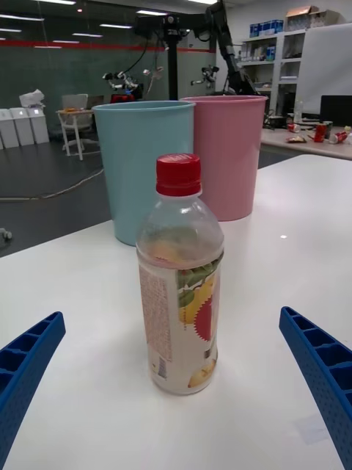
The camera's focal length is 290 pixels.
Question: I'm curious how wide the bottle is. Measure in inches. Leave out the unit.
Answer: 2.4

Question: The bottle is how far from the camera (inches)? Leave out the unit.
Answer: 8.3

